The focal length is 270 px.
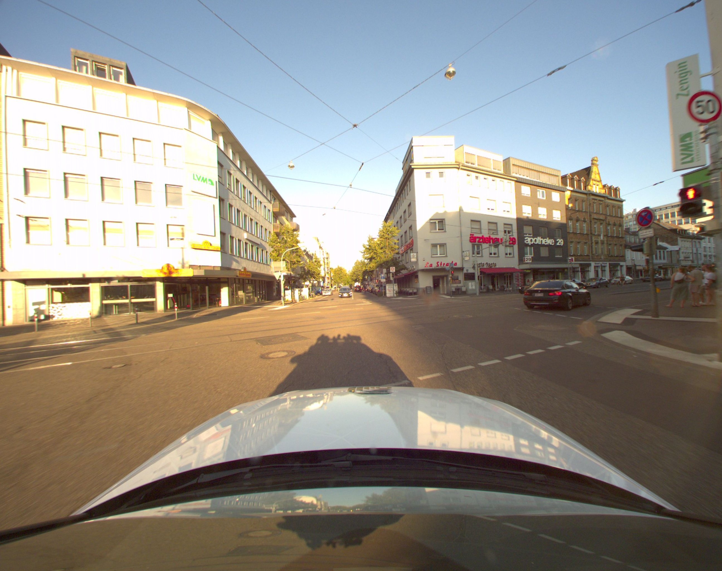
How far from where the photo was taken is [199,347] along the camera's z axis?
7.05 m

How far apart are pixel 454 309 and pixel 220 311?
17.0 m

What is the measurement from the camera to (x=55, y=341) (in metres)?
9.44

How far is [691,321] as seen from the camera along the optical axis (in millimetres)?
8056

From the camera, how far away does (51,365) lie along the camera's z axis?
5.82 meters

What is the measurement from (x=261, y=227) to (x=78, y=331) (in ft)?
81.3

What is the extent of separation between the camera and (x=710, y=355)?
484cm

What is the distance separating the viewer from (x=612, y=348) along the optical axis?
5.74 meters

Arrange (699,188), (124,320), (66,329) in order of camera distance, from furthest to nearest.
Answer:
(124,320) > (66,329) > (699,188)

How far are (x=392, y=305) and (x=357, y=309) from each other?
316 centimetres

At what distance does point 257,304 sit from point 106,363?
22251 mm

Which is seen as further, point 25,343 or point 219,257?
point 219,257

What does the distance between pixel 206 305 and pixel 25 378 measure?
19496 mm

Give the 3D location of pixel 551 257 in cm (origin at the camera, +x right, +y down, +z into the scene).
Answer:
(2917, -411, 4258)

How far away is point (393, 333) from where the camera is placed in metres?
8.10

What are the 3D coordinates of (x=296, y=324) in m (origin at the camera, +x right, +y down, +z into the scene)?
(-2.79, 1.62, 10.83)

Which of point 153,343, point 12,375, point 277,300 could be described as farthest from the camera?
point 277,300

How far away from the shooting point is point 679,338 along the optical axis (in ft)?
20.2

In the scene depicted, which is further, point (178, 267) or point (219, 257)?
point (219, 257)

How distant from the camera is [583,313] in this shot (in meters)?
11.1

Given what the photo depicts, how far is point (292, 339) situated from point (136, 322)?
13.6m

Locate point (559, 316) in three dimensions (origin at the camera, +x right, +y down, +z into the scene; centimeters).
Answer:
(750, 125, 1045)

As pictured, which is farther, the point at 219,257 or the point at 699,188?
the point at 219,257
